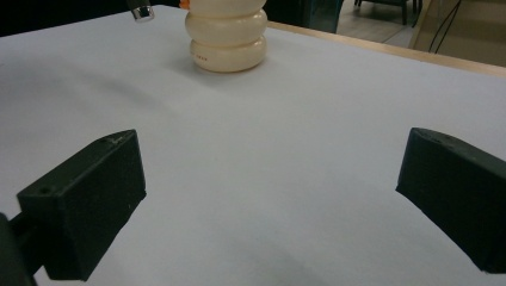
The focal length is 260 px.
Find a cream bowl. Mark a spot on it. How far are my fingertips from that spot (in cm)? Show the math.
Where the fingertips would meet: pixel (273, 157), depth ≈ 11.2 cm
Cream bowl: pixel (227, 36), depth ≈ 29.6 cm
Forward = object depth - fingertip depth = 29.6 - 11.2 = 18.4 cm
Right of the fingertips ≈ -3.8 cm
Down from the fingertips ≈ -12.8 cm
Distance = √(forward² + right² + down²) = √(18.4² + (-3.8)² + (-12.8)²) = 22.7 cm
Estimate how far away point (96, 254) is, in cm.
6.6
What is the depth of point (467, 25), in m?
1.164
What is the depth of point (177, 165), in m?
0.203
